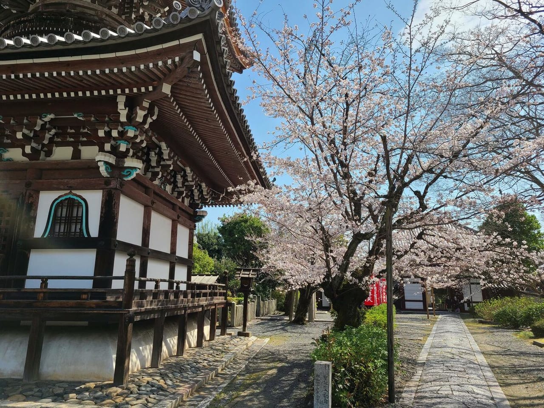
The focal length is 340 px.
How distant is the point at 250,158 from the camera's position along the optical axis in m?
9.57

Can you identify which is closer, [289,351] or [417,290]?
[289,351]

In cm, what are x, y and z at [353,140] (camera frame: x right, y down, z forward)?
(198, -155, 834)

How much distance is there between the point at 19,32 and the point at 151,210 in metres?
5.11

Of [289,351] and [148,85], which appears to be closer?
[148,85]

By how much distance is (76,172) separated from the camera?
7172mm

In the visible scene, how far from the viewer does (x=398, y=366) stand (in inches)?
328

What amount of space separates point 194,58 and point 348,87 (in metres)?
4.47

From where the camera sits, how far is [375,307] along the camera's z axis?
18.1 metres

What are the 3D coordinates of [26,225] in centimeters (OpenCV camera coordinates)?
(-498, 44, 698)

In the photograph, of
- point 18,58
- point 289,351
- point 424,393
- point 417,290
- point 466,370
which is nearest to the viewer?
point 18,58

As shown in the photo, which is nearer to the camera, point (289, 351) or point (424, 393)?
point (424, 393)

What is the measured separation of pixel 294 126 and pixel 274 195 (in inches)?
75.1

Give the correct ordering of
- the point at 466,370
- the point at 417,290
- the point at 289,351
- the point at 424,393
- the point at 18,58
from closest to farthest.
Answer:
the point at 18,58
the point at 424,393
the point at 466,370
the point at 289,351
the point at 417,290

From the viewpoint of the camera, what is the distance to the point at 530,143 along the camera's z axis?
7.59 metres

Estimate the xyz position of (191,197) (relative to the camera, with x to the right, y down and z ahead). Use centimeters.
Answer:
(-271, -22, 1161)

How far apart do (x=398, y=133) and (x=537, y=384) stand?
21.2ft

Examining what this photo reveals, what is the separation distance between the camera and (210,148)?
899cm

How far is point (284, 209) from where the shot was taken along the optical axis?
8703 millimetres

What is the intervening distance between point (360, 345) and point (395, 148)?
12.5ft

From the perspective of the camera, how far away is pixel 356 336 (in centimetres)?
713

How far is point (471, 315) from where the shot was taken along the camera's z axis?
27.9 m

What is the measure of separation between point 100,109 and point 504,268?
14231mm
